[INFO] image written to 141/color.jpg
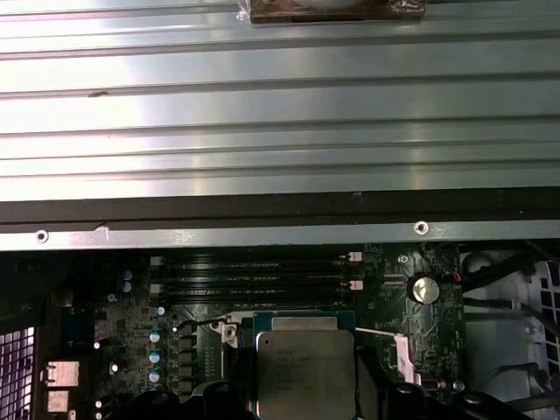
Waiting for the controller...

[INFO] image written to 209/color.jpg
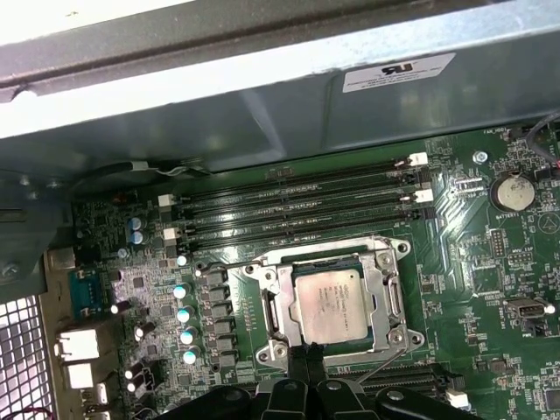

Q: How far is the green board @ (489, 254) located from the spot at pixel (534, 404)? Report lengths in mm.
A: 91 millimeters
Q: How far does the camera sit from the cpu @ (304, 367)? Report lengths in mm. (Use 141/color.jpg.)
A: 148 millimeters
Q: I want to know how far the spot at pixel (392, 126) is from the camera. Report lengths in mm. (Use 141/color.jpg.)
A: 305 millimeters
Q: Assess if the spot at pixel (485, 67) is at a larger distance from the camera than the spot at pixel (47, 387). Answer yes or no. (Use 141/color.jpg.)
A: Yes
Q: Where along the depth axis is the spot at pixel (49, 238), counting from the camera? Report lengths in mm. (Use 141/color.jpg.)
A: 134 millimeters
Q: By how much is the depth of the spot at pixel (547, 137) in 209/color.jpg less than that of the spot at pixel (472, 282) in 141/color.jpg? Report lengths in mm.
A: 76 millimeters
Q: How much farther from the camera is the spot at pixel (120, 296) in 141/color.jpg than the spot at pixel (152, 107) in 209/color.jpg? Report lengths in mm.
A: 200 millimeters
